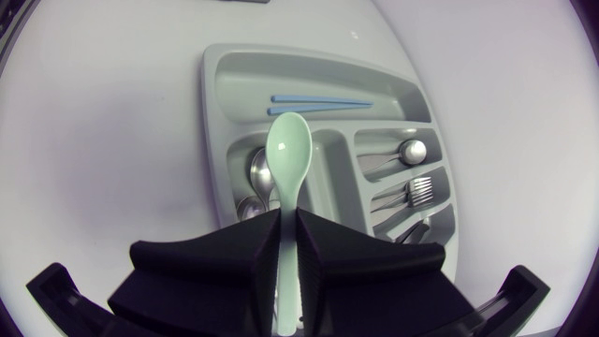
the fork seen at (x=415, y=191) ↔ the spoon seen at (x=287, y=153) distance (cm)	27.8
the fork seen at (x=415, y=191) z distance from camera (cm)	29.3
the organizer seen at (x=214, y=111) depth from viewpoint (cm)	14.7
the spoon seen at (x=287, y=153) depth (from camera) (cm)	10.5
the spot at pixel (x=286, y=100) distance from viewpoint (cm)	21.9
